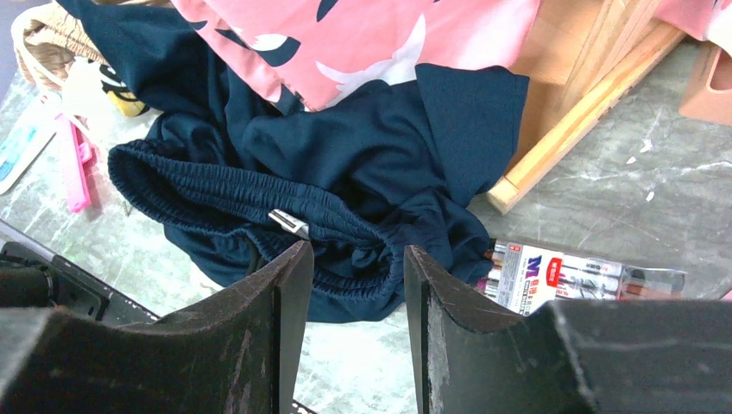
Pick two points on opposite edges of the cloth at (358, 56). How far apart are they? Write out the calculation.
Actual span ≈ 21.6 cm
Edges: (221, 56), (517, 56)
Apparent span = 517 - 221 = 296 px
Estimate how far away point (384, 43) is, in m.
0.261
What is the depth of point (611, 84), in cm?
26.7
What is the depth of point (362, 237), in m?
0.284
